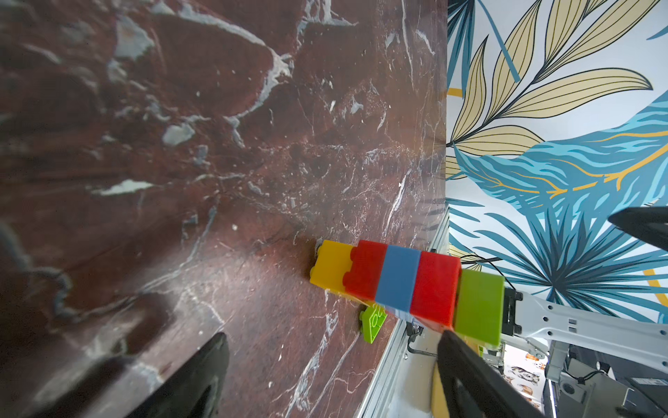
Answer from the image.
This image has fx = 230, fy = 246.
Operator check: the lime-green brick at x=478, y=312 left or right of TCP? right
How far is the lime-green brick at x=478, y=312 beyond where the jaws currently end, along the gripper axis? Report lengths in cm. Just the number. 2.0
